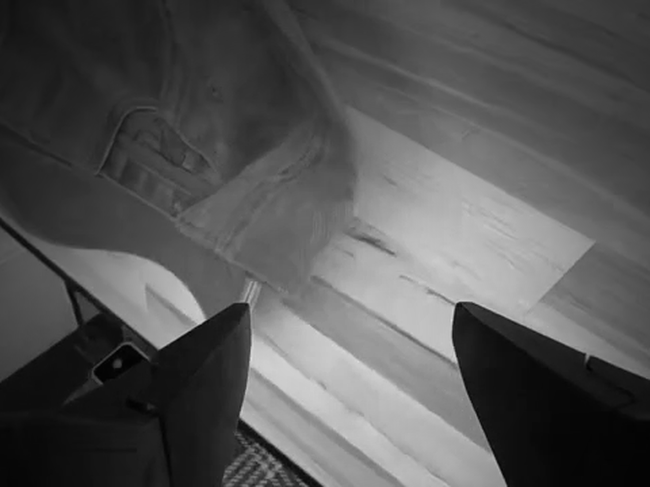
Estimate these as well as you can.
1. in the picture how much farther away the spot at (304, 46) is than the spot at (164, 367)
about 80 mm
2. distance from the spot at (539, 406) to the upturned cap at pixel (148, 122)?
about 211 mm
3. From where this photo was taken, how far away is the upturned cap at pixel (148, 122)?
about 219 mm
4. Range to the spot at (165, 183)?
about 235 mm
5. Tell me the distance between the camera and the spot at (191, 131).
about 208 mm
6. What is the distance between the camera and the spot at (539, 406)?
about 73 mm
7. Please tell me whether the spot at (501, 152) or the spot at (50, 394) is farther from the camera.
the spot at (50, 394)
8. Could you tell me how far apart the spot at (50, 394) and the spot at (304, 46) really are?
about 2108 mm
